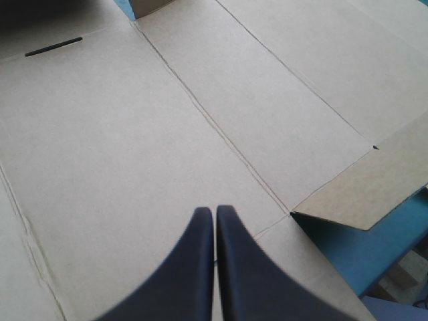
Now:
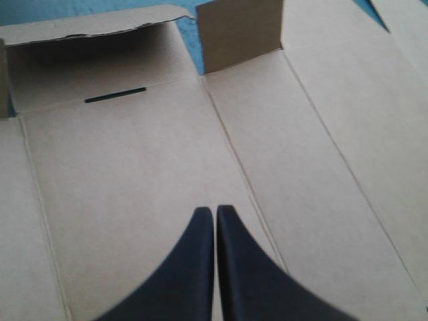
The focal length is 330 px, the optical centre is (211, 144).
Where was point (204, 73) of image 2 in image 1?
[136, 18]
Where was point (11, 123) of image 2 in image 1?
out of view
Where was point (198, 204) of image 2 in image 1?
[149, 116]
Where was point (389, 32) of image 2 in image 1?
out of view
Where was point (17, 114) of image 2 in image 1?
out of view
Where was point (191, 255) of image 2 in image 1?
on the gripper
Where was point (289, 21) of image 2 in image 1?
out of view
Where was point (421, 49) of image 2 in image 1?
out of view
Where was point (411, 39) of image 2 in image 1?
out of view
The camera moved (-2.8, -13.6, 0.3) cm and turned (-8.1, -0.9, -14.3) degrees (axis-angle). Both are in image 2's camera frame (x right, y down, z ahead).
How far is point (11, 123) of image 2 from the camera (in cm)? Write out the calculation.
Match in image 1: out of view, so can't triangulate
Depth by eye ≈ 29.1 cm
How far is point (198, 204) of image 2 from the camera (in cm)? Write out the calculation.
Match in image 1: (149, 116)
Lens distortion: small
Without the rotation = (149, 116) rotated by (8.1, 0.9, 14.3) degrees = (168, 54)
Parallax in y = 54 - 204 = -150 px
Pixels from centre = 54 - 144 = -90 px
Depth = (focal length * move down - pixels from centre * move ahead) / parallax = (330 * (-13.6) - (-90) * 0.3) / (-150) = (-4488 - (-27)) / (-150) = -4461 / (-150) = 29.7 cm
